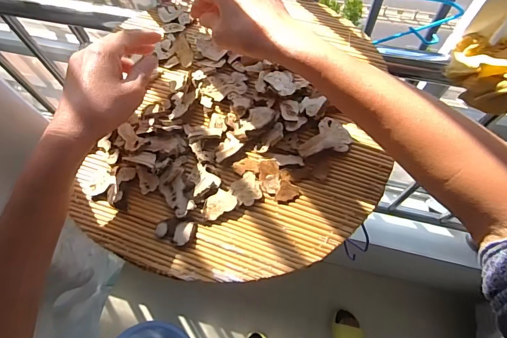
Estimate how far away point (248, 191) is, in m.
0.348
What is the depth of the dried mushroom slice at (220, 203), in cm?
34.3
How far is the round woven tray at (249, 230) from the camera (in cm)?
39.1
